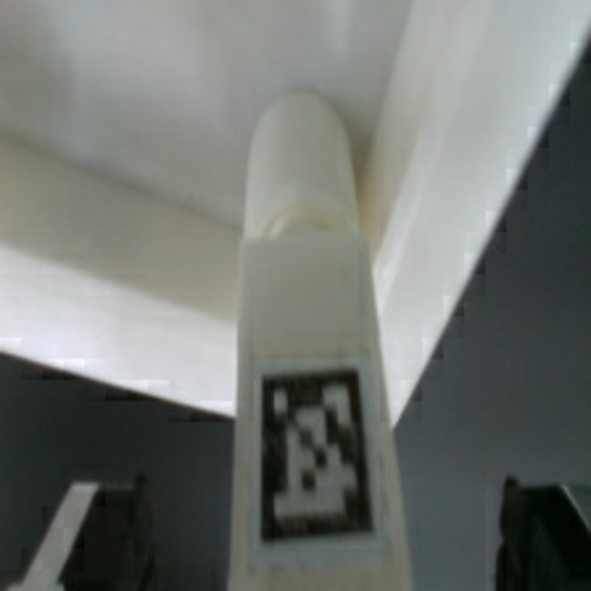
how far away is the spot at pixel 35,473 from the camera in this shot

20.9 cm

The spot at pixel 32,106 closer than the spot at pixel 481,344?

Yes

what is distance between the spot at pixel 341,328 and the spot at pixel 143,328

6.6 cm

